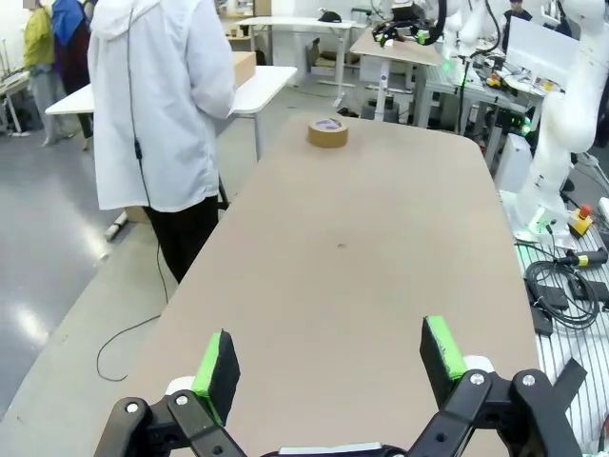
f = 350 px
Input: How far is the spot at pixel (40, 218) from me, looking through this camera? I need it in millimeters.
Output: 2051
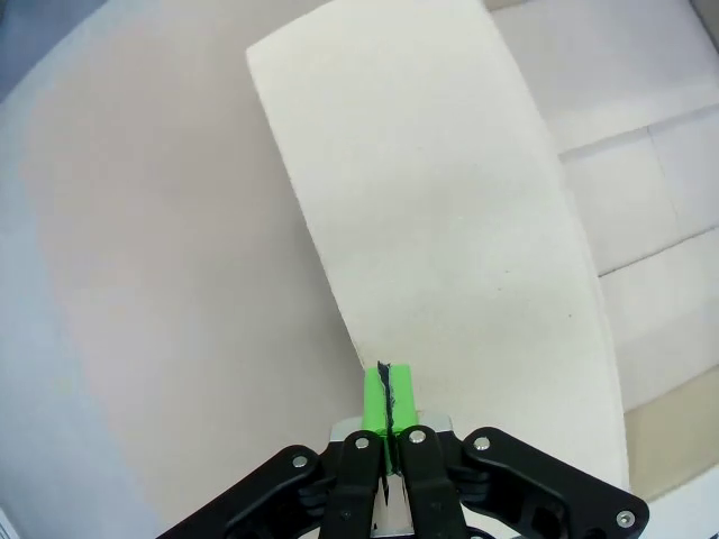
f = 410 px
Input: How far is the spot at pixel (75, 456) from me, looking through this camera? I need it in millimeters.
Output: 414
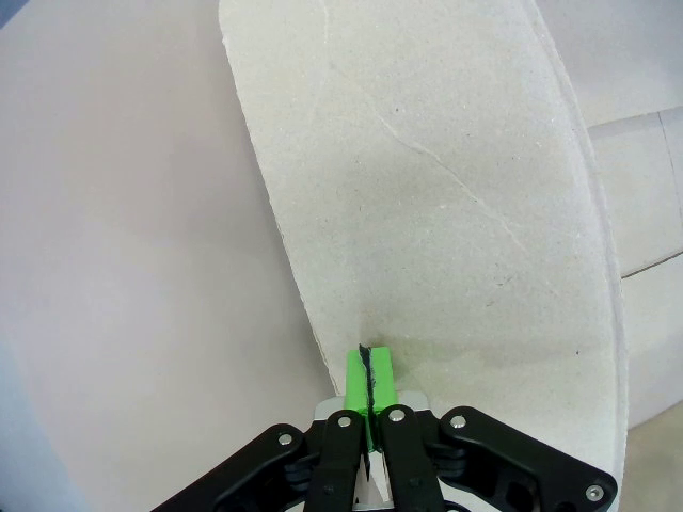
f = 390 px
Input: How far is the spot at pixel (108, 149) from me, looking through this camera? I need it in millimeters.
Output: 236
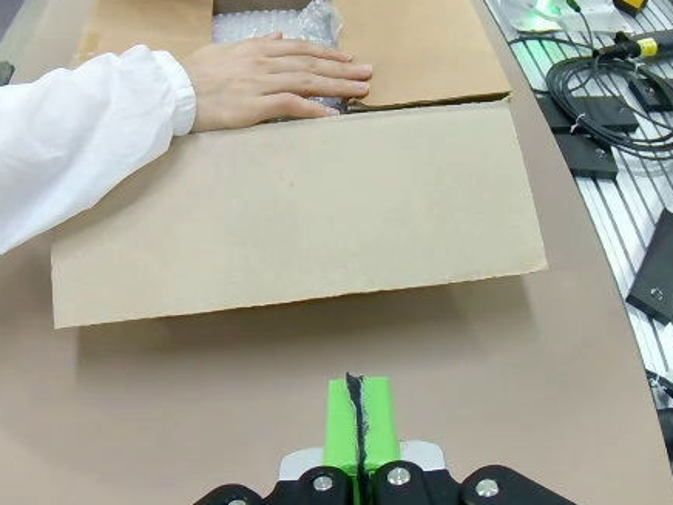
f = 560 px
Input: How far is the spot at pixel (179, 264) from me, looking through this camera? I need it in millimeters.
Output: 341
